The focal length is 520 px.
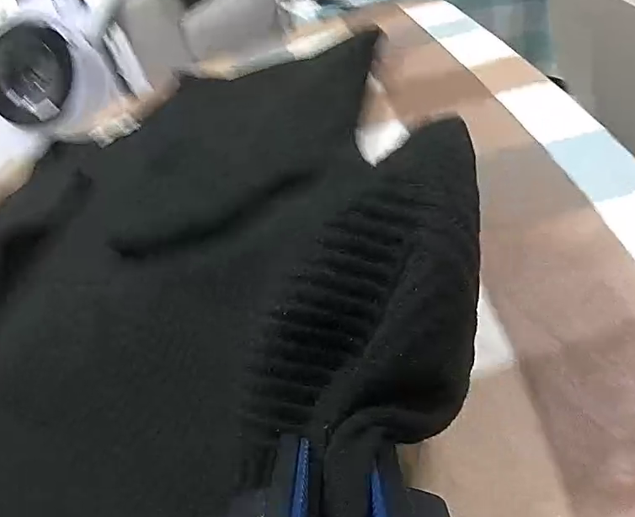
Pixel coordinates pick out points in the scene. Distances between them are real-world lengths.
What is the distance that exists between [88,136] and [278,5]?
130.6cm

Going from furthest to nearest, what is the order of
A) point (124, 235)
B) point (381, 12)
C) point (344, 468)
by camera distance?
1. point (381, 12)
2. point (124, 235)
3. point (344, 468)

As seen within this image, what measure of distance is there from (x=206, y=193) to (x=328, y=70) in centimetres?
15.7

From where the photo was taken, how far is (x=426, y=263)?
5.02 inches

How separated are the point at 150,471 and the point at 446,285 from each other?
0.124 meters

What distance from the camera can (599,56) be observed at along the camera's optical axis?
35.6cm

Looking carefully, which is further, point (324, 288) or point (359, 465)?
point (324, 288)

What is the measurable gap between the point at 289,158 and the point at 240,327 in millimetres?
132

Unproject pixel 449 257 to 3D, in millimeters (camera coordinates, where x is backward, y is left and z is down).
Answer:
(-128, -33, -1)

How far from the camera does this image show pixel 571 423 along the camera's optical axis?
0.149m

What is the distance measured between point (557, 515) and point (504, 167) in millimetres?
188

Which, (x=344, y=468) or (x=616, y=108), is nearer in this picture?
(x=344, y=468)

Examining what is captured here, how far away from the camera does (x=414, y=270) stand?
0.128 metres

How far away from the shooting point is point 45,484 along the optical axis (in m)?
0.176

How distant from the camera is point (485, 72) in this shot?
14.19 inches

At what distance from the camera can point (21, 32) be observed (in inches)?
68.90

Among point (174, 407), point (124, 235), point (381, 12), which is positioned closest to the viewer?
point (174, 407)

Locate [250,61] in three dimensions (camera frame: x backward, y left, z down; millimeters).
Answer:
(-570, 78, -231)

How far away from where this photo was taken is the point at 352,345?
5.14 inches

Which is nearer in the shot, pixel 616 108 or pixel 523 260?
pixel 523 260

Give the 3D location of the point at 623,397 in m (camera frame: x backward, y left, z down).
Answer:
(-0.148, -0.104, 0.044)

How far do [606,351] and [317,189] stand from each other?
0.540 feet

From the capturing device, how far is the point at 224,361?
199 mm
